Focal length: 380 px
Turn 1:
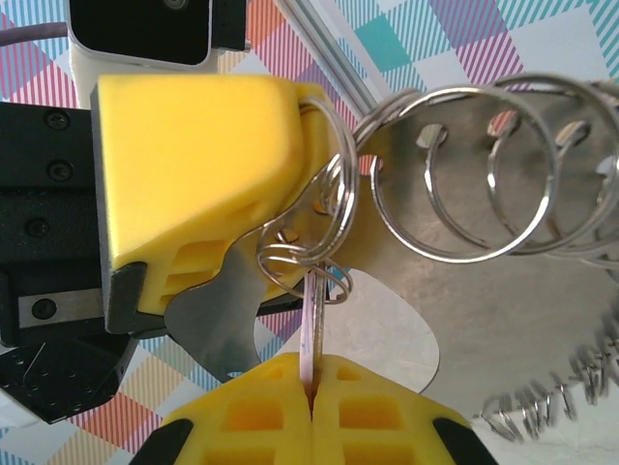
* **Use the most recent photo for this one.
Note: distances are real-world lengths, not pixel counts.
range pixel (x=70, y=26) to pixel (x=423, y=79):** 23.9 inches
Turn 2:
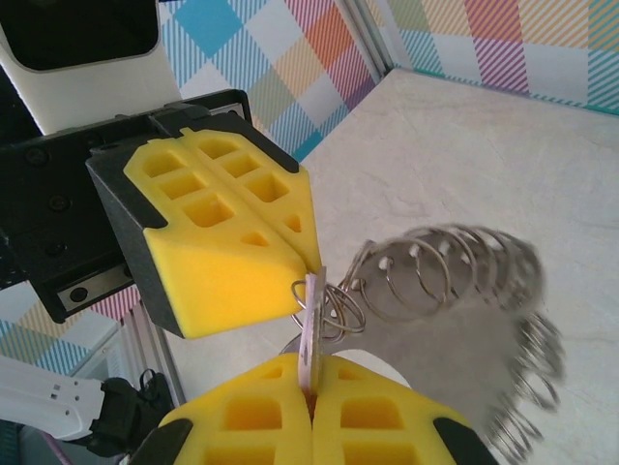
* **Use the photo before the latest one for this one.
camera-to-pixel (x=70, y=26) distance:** 4.4 inches
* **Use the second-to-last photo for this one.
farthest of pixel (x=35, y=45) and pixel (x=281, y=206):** pixel (x=35, y=45)
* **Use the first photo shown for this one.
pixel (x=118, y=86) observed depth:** 2.4 inches
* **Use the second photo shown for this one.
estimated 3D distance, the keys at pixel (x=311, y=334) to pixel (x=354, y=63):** 33.4 inches
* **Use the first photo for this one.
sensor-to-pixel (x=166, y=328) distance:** 3.7 inches
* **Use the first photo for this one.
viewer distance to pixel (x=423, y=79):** 24.5 inches
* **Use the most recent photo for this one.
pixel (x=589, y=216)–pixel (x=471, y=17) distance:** 13.4 inches
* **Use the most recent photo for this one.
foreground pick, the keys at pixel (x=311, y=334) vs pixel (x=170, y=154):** the keys at pixel (x=311, y=334)
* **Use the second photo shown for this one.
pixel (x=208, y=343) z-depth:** 25.6 inches
